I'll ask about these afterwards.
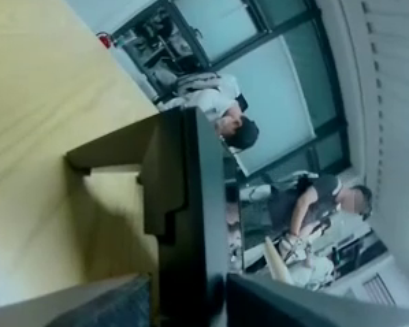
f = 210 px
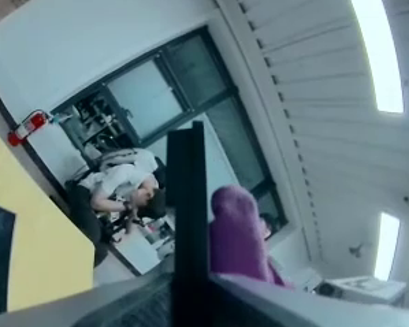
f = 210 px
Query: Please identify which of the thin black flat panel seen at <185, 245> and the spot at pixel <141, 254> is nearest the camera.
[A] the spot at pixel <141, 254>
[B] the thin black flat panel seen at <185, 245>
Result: B
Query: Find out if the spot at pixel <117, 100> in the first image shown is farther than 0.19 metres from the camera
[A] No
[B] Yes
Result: B
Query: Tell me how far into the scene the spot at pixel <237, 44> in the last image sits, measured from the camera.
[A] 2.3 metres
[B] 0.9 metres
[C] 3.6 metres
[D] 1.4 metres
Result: A
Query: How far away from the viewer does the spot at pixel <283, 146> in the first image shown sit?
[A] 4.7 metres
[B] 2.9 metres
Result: B
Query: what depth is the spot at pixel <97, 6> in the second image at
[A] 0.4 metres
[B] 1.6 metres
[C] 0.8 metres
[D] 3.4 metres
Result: B
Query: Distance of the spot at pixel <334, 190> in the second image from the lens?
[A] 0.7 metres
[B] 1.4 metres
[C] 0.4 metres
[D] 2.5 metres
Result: D
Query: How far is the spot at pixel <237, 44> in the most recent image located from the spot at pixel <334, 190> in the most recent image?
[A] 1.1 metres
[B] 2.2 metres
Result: B
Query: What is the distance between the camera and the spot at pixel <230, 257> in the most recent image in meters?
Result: 0.1 metres
